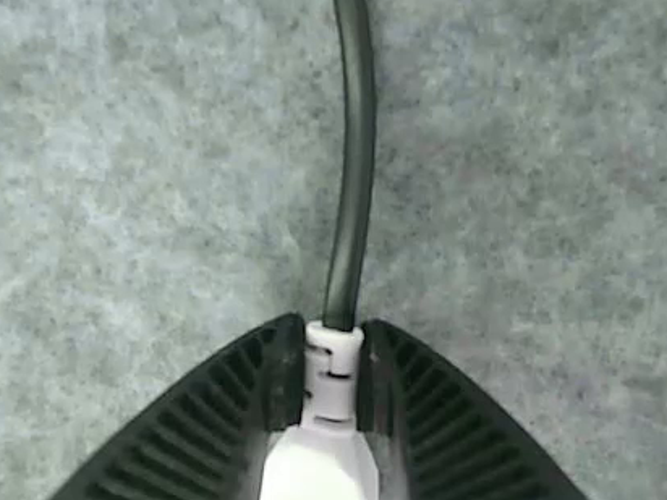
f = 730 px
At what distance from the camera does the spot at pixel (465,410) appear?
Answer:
10.0 centimetres.
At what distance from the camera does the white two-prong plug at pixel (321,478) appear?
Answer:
12.1 centimetres.
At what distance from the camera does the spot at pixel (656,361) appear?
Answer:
12.2 centimetres.
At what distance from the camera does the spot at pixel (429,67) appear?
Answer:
11.5 centimetres.
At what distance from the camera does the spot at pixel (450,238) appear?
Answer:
12.0 centimetres.
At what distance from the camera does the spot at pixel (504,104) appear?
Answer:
11.5 centimetres.
